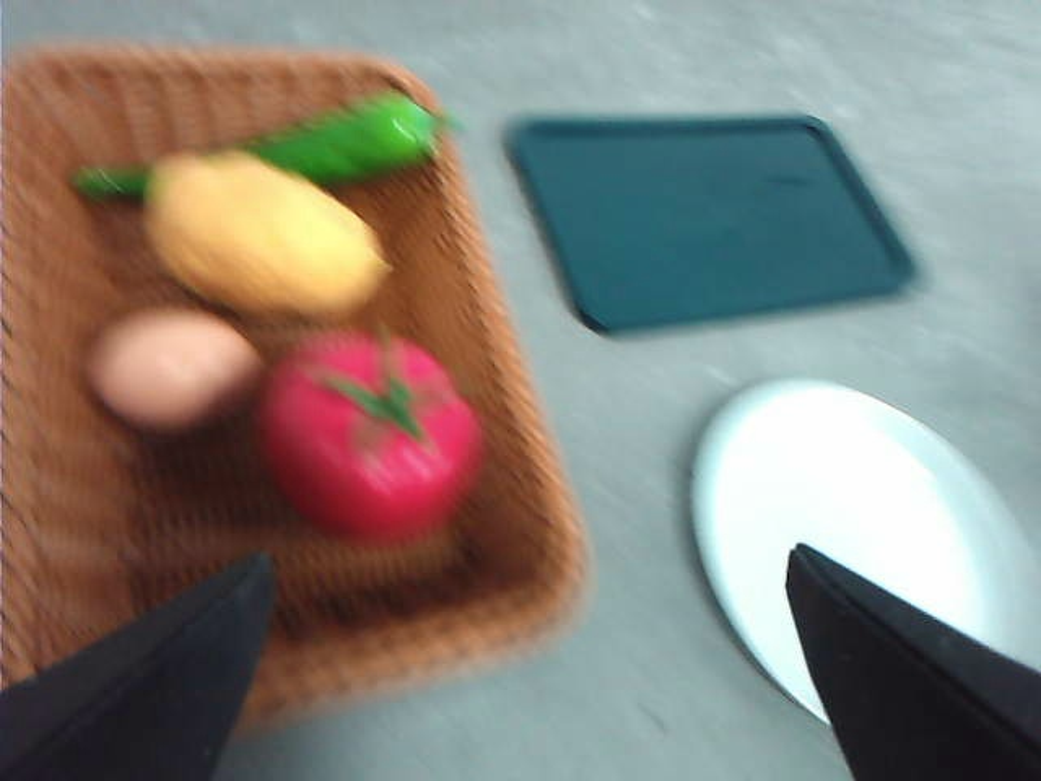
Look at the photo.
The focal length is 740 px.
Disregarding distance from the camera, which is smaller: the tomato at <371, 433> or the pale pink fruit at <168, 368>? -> pale pink fruit
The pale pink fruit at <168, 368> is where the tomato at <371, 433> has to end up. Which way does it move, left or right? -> left
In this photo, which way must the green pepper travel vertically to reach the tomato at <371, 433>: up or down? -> down
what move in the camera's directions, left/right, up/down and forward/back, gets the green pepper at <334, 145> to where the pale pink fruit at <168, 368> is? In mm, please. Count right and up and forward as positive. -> -48, -110, -65
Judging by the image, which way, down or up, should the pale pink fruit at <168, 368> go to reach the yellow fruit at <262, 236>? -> up
